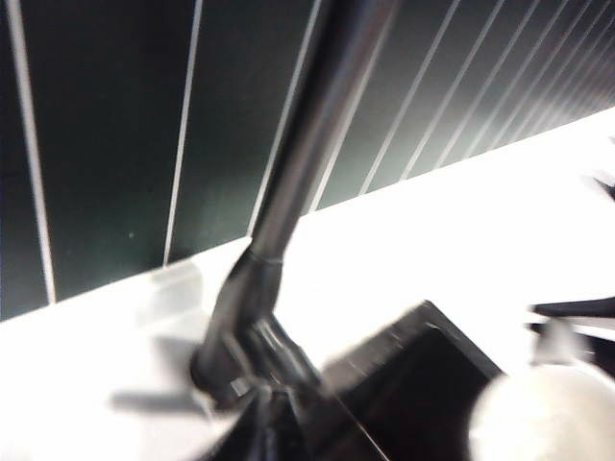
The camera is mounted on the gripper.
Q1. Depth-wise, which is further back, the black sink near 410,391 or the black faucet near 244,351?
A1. the black sink

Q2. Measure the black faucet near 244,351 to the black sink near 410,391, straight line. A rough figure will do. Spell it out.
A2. two hundred eighty-eight millimetres

